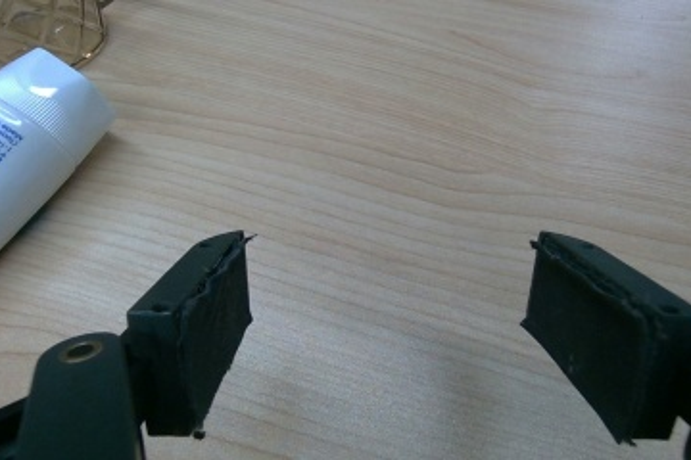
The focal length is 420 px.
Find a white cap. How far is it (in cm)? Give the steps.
Position in the image: (37, 85)
Opposite edges: (33, 119), (71, 69)
Size in the image = sqrt((71 - 33)**2 + (119 - 69)**2) = 63 px
Real size ~ 2.3 cm
Distance = focal length * real size / size in the image = 420 * 2.3 / 63 = 15.3 cm
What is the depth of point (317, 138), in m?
0.180
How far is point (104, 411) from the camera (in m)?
0.051
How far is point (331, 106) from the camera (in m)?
0.192
